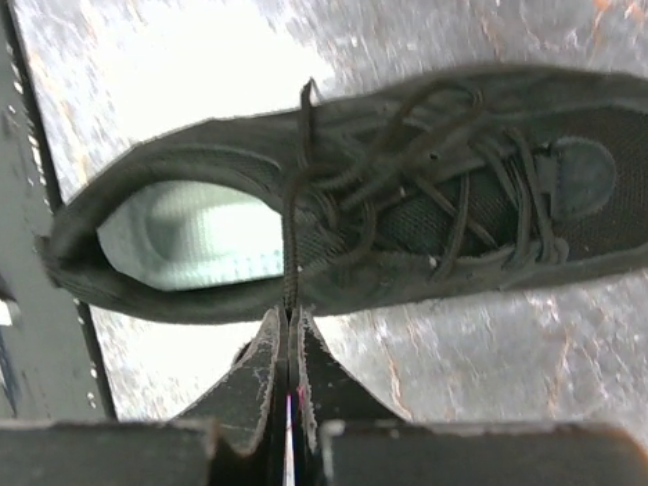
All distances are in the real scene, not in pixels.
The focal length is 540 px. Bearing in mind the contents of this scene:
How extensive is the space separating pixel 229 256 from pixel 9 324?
17.0cm

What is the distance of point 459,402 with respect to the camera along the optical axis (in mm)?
285

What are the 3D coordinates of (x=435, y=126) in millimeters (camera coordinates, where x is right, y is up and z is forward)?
(41, 43, 202)

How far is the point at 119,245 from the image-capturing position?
237 mm

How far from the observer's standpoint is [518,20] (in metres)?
0.26

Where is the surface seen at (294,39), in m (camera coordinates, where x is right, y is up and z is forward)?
(-0.015, 0.105, 0.279)

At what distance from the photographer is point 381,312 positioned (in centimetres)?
28.7

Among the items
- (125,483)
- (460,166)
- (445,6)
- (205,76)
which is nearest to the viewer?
(125,483)

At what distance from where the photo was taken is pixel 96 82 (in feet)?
0.97

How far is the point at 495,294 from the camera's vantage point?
0.28 m

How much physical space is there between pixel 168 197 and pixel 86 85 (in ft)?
0.36

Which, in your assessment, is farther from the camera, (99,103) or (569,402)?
(99,103)

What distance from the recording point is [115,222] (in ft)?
0.77

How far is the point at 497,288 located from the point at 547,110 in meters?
0.07

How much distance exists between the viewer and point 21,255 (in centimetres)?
31.3

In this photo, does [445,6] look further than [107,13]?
No

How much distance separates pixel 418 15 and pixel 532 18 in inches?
2.09

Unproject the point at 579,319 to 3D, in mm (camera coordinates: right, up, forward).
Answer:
(126, -38, 273)

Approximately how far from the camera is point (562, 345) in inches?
10.83

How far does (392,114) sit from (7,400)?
0.947 ft

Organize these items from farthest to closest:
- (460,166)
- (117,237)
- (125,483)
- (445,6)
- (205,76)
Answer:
(205,76) → (445,6) → (117,237) → (460,166) → (125,483)

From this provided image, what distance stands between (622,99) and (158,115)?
22.0cm
